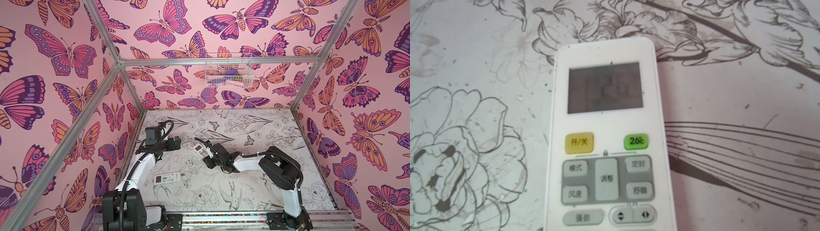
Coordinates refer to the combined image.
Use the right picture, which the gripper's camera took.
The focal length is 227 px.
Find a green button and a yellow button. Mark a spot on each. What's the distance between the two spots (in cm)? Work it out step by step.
Green button: at (637, 142), depth ≈ 10.0 cm
Yellow button: at (579, 142), depth ≈ 10.4 cm
Gap in the image plane ≈ 2.6 cm
Depth gap = 10.4 − 10.0 = 0.4 cm
Distance = √(gap in the image plane² + depth gap²) = √(2.6² + 0.4²) = 2.6 cm
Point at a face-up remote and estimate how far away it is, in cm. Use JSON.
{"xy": [608, 174], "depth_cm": 9.6}
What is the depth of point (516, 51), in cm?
15.1
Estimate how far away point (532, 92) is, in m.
0.139
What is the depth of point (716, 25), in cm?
14.1
